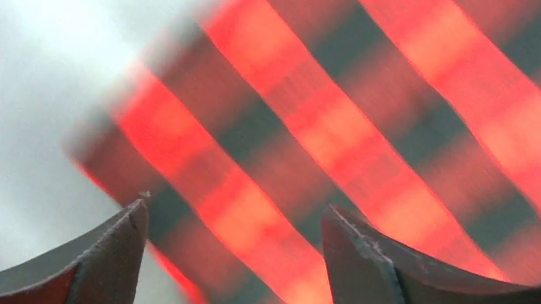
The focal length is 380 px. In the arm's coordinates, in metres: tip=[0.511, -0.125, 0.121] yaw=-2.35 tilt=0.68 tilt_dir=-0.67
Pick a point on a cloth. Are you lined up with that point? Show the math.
Cloth: pixel (371, 76)
Going straight down, the gripper lands at: (252, 160)
Offset right in the image: about 0.072 m
Offset up in the image: about 0.053 m
Image right, in the arm's axes = (cos(yaw), sin(yaw)) = (cos(-2.35), sin(-2.35)) = (-0.703, -0.711)
Image up, in the arm's axes = (-sin(yaw), cos(yaw)) = (0.711, -0.703)
Move = offset right * image right + offset up * image up = 0.072 * (-0.703, -0.711) + 0.053 * (0.711, -0.703) = (-0.013, -0.088) m
Target = tip + move = (0.511, -0.125) + (-0.013, -0.088) = (0.498, -0.213) m
Distance to move = sqrt((-0.013)^2 + (-0.088)^2) = 0.089 m
Lined up (within 0.02 m)? 0.089 >= 0.02, so no
